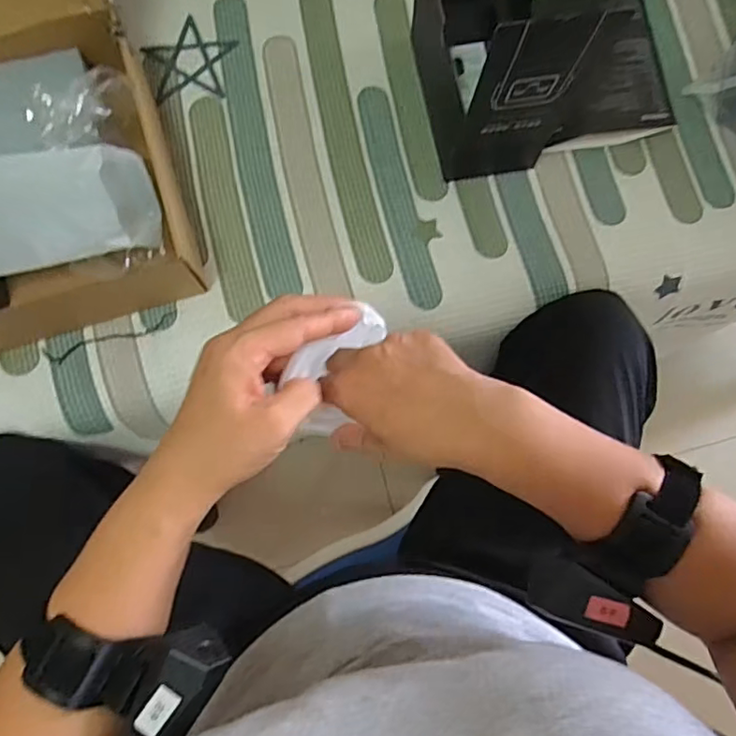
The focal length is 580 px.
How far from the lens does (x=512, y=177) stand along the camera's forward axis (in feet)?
2.030

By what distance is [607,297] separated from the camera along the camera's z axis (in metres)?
0.566

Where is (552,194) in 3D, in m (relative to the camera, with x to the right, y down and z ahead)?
(0.197, -0.185, 0.617)

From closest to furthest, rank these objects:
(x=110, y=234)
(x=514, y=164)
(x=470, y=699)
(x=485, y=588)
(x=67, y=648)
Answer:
(x=470, y=699), (x=67, y=648), (x=485, y=588), (x=110, y=234), (x=514, y=164)

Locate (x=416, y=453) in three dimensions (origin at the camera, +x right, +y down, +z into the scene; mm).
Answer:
(26, 47, 311)

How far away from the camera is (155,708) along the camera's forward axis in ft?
0.923

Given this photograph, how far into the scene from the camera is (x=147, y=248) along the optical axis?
0.539 m

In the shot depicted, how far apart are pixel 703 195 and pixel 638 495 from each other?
1.545ft

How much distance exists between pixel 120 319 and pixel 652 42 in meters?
0.636

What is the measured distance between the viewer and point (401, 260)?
59.9cm

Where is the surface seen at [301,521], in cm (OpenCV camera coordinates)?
(-11.0, 25.9, 97.7)

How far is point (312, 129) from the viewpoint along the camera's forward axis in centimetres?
62.8

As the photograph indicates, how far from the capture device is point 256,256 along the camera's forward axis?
0.600 metres

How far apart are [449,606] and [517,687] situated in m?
0.141

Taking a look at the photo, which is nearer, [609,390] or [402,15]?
[609,390]

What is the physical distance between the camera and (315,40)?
25.51 inches

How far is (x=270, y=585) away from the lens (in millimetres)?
537

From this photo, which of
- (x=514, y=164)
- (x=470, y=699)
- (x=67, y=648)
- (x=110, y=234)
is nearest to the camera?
(x=470, y=699)

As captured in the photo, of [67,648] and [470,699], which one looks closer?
[470,699]

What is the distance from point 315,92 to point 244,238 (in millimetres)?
182

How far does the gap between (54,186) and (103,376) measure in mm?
179

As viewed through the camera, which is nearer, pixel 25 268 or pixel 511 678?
pixel 511 678

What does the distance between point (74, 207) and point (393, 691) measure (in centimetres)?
43.8
